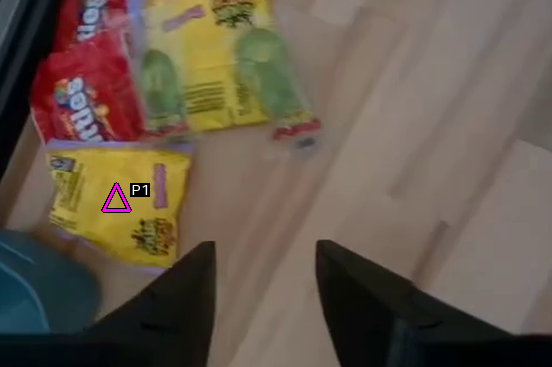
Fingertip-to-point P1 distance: 112 millimeters.
